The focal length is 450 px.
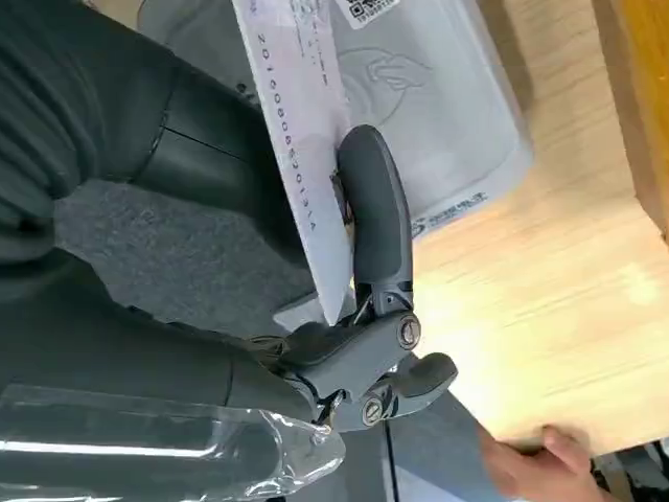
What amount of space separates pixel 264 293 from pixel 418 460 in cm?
188.1

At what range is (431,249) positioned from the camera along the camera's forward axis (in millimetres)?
235

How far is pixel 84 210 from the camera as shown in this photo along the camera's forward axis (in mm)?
1161

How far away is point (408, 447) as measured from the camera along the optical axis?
8.390 feet

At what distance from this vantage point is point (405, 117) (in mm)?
151

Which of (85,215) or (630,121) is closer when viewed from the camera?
(630,121)

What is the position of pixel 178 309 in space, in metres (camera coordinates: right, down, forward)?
(-0.493, 0.185, 1.472)

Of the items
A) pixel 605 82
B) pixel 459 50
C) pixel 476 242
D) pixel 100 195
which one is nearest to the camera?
pixel 459 50

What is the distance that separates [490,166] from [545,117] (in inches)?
1.63

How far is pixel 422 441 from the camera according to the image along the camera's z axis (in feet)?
8.21

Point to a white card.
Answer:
(301,126)

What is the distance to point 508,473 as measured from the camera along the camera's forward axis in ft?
1.45

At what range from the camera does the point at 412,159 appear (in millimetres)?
161

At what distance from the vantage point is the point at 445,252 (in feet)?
0.78

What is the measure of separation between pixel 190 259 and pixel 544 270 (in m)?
1.18

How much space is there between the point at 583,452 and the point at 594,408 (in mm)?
66

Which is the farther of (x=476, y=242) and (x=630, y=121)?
(x=476, y=242)

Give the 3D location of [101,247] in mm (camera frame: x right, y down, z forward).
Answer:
(-620, -10, 1254)
